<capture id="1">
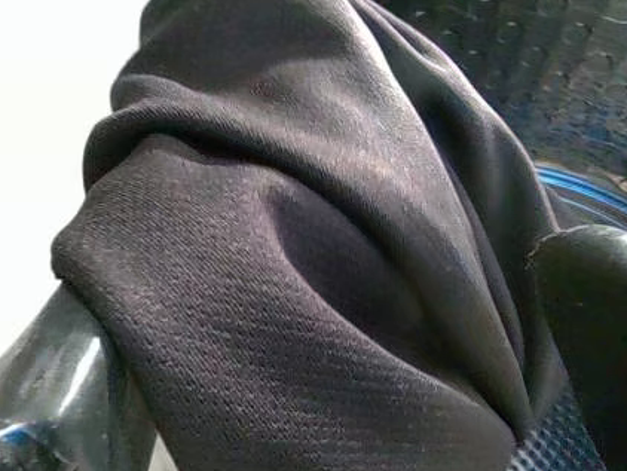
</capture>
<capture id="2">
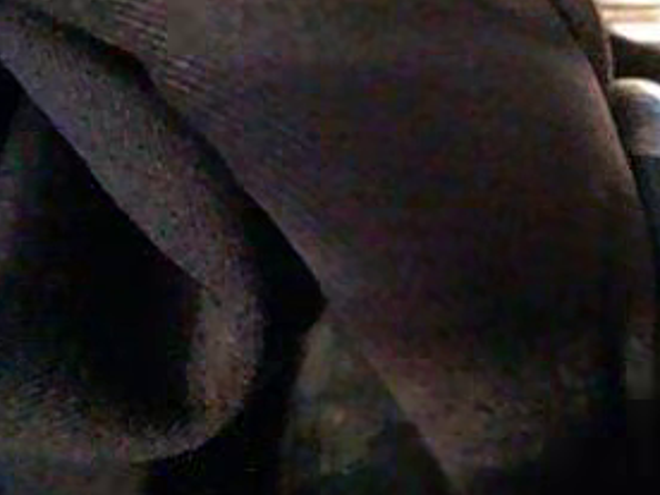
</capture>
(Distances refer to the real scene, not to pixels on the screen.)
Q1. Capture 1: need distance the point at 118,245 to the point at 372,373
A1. 0.034 m

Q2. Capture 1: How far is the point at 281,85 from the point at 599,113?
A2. It comes to 0.452 m.

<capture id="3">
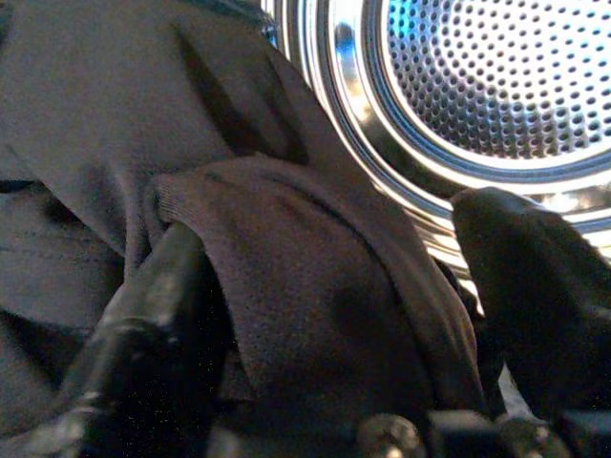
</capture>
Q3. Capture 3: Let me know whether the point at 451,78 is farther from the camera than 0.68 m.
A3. no

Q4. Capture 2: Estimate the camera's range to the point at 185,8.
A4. The camera is 0.061 m from the point at 185,8.

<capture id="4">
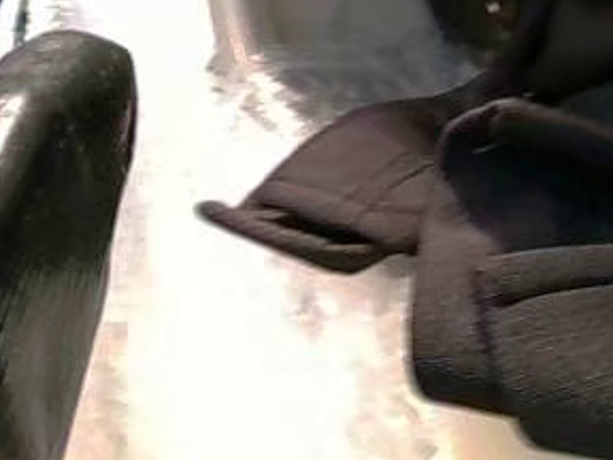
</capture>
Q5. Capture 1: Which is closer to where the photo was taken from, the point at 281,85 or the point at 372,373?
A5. The point at 372,373.

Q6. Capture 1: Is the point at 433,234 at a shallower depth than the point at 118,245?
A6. no

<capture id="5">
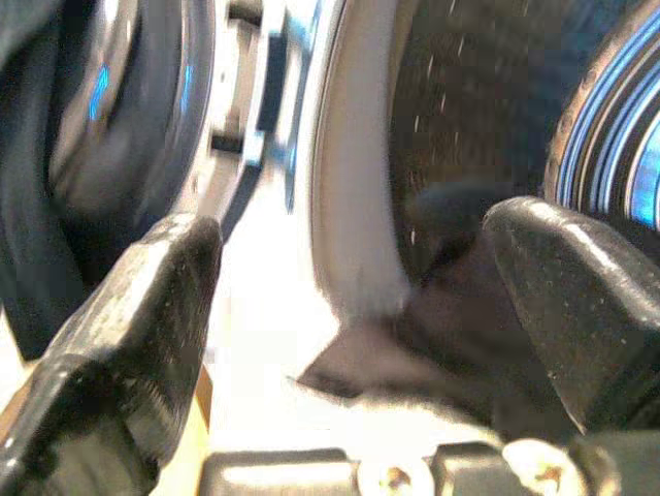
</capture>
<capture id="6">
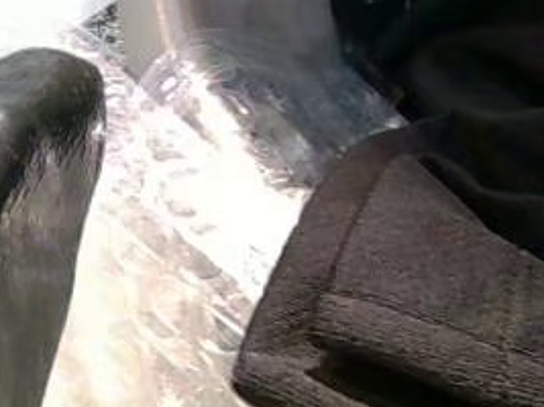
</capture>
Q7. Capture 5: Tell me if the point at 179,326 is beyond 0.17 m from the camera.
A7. no

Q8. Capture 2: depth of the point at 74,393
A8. 0.068 m from the camera.

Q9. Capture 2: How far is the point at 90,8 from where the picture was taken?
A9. The point at 90,8 sits about 0.061 m away.

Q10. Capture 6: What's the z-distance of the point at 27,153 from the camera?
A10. Depth: 0.070 m.

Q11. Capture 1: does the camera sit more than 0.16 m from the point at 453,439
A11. no

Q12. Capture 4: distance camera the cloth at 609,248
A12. Somewhere near 0.120 m.

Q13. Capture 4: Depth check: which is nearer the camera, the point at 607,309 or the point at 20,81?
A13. The point at 20,81 is the nearer one.

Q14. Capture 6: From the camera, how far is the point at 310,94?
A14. It's about 0.169 m away.

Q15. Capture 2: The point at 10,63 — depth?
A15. Its depth is about 0.064 m.

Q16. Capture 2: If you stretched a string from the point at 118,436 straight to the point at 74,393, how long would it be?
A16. The distance is about 0.005 m.

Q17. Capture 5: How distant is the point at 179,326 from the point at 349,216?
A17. 0.237 m or so.

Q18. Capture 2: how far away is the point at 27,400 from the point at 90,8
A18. Somewhere around 0.026 m.

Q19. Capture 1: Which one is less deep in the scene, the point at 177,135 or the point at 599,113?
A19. That's the point at 177,135.

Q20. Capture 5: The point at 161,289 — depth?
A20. Depth: 0.064 m.

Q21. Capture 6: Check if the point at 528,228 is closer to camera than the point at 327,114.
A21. yes

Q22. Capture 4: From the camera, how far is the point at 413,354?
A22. Depth: 0.126 m.

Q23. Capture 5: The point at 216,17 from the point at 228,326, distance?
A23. Just about 0.209 m.

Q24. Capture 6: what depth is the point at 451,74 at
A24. 0.174 m, roughly.

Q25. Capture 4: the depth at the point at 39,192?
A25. Around 0.067 m.

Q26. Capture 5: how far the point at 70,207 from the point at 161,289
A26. Roughly 0.266 m in a straight line.

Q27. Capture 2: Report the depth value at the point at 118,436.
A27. Looks like 0.070 m.

